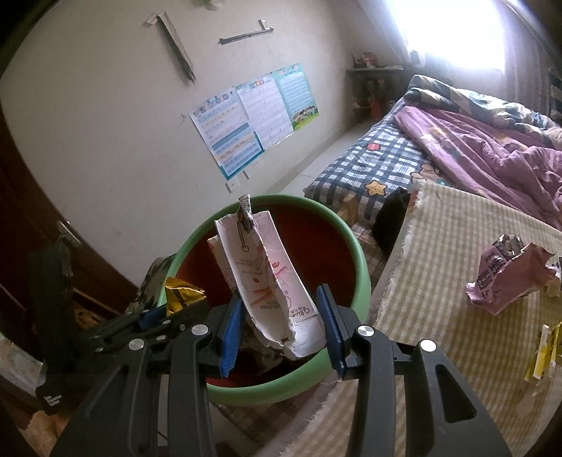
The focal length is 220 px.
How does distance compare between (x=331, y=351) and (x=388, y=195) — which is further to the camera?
(x=388, y=195)

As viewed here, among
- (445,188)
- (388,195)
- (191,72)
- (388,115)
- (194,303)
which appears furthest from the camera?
(388,115)

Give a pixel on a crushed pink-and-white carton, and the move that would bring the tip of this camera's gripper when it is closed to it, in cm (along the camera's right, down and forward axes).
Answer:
[267, 278], offset (-0.8, -1.6, -2.1)

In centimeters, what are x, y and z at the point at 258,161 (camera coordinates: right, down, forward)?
(-17.7, -57.5, 157.4)

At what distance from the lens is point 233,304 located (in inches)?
3.72

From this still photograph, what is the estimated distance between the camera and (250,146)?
1.48 m

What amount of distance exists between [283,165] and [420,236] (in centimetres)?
165.7

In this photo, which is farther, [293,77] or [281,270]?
[293,77]

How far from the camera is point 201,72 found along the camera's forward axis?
0.99m

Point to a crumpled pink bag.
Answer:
[506,281]

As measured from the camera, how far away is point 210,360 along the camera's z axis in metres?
0.06

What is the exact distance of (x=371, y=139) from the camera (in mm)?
1032

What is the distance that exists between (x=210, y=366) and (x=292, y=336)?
0.142ft

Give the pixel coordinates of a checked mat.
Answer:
(457, 246)

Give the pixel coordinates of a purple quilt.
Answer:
(492, 148)

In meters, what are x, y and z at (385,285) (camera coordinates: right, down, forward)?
(0.110, 0.051, 0.207)

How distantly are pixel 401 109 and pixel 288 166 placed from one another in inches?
41.62

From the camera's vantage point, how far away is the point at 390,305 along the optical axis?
191 mm

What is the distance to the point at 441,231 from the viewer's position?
21.9cm

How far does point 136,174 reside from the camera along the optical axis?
0.99 meters

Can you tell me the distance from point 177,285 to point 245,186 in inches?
58.39
